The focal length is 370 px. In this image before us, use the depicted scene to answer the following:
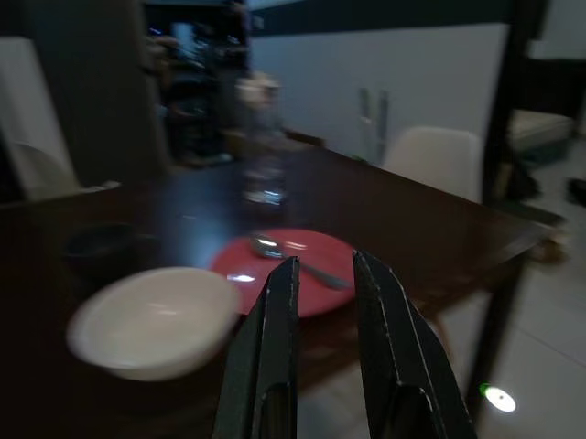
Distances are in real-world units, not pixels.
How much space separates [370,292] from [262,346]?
0.101 feet

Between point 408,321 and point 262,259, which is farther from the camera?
point 262,259

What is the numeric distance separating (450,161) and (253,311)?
1.026 meters

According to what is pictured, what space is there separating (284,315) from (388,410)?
27 millimetres

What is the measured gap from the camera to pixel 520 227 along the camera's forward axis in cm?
62.3

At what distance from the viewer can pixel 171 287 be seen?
1.415 ft

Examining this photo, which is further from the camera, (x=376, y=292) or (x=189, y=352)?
(x=189, y=352)

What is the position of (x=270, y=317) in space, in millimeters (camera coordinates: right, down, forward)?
(-6, 21, 81)

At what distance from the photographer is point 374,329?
0.274 feet

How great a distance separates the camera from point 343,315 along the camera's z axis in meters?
0.434

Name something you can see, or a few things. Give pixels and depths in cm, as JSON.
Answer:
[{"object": "spoon", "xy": [266, 245], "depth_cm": 53.8}, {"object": "white bowl", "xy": [150, 320], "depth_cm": 41.4}]

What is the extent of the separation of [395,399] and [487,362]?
2.572ft

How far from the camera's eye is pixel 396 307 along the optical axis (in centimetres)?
8.2

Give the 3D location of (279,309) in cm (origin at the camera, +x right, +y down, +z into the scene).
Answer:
(-0.4, 2.0, 8.3)

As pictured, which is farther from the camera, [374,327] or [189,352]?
[189,352]

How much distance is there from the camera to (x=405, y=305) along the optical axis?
0.083 metres

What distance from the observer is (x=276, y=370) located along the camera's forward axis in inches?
2.72

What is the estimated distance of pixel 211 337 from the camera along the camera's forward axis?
0.345 meters
